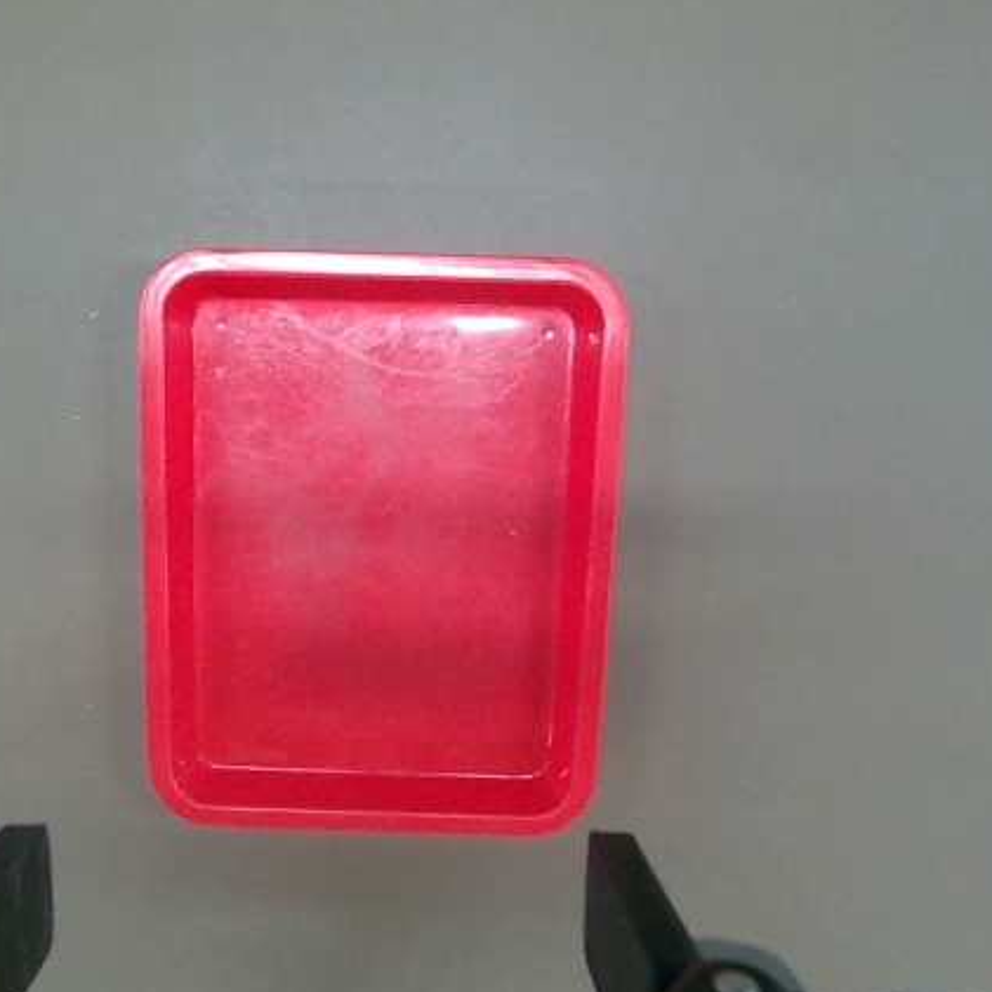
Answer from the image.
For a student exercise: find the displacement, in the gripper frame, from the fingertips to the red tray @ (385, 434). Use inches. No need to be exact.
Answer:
right 1 inch, up 3 inches, forward 15 inches
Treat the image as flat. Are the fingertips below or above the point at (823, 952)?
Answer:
above
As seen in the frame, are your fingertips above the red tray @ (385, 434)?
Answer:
no
